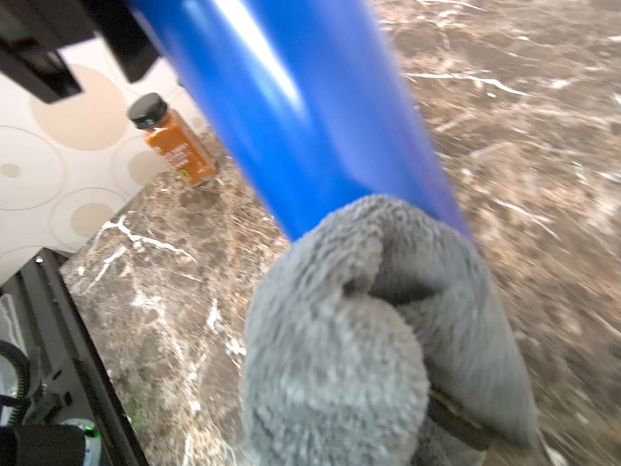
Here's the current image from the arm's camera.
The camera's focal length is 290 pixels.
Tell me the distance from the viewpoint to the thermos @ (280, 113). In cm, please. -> Depth: 7.7cm.
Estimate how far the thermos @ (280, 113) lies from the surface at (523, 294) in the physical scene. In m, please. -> Approximately 0.233m.
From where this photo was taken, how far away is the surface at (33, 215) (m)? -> Depth: 0.435m.
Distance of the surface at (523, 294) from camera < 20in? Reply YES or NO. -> YES
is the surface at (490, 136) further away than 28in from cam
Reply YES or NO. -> NO
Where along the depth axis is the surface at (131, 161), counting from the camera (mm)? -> About 484mm from the camera.
